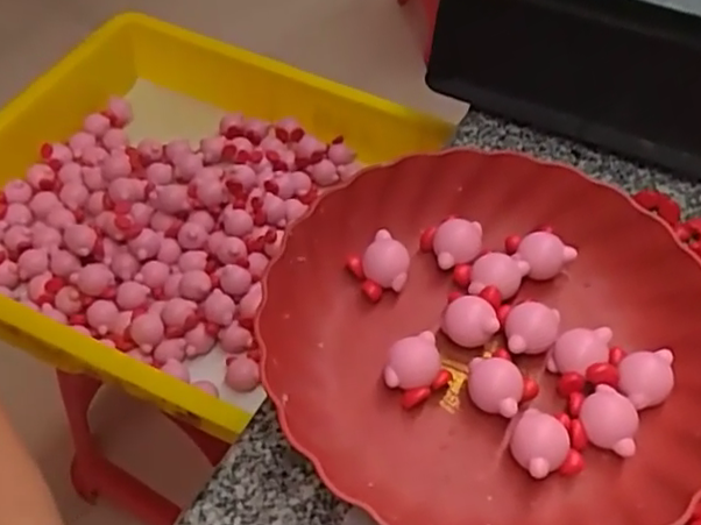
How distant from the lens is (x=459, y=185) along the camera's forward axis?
0.469 metres

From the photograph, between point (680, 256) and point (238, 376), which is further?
point (238, 376)

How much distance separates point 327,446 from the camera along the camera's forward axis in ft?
1.223

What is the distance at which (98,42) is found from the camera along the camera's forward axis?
888 millimetres

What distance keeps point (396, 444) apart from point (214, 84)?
0.651m

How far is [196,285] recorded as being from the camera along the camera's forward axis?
2.250 ft

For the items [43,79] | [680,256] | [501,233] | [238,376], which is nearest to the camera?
[680,256]

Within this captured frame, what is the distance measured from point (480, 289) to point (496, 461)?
9.9 centimetres

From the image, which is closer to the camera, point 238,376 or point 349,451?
point 349,451

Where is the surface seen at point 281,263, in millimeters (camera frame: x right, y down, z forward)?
(-39, 1, 406)

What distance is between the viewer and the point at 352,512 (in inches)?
14.29

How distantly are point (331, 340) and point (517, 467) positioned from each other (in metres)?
0.125

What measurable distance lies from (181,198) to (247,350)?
0.196 m

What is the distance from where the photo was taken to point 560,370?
404 millimetres

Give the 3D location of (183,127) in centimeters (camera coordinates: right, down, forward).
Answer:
(-22.7, -18.3, 98.1)

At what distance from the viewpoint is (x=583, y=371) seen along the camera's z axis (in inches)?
15.58

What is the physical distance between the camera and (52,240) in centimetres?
73.9

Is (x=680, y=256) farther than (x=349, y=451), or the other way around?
(x=680, y=256)

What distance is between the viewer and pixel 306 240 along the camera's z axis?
1.391ft

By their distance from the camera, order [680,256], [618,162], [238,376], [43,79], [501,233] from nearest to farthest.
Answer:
[680,256], [501,233], [618,162], [238,376], [43,79]

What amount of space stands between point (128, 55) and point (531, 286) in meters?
0.682

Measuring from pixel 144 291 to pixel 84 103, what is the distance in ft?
0.905

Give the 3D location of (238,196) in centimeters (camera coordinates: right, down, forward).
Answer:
(-12.0, -7.1, 77.3)
